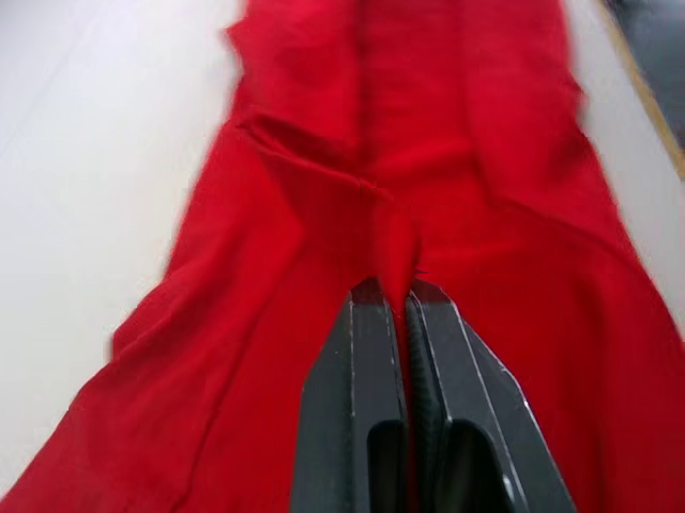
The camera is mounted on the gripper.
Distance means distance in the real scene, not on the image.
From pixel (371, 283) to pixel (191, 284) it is 8.6 centimeters.
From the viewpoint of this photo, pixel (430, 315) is 7.2 centimeters away.
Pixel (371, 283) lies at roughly 8.5 centimeters from the camera.
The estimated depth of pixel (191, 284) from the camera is 14.7 centimeters.
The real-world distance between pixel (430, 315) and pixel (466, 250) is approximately 6.1 centimeters.
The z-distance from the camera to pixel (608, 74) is 19.2 centimeters.
